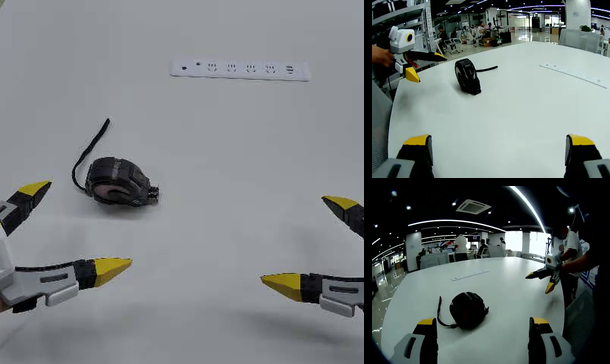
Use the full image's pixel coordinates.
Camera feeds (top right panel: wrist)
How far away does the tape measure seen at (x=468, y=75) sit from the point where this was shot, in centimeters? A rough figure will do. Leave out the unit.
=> 31
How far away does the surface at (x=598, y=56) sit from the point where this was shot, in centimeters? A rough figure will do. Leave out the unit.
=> 55
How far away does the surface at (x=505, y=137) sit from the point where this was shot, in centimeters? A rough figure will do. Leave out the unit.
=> 20
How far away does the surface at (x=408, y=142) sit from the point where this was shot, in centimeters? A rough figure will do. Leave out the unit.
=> 8
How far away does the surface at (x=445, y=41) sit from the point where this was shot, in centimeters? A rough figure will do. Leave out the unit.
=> 421
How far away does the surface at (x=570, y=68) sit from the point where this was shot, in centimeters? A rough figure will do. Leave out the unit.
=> 42
